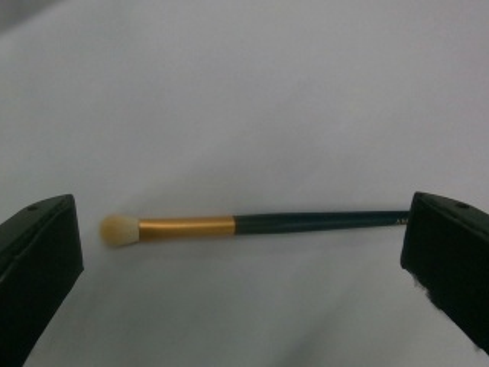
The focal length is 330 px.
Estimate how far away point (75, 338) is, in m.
0.117
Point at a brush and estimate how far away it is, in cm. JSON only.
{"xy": [123, 230], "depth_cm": 12.3}
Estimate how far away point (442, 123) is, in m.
0.157
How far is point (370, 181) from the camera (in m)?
0.146
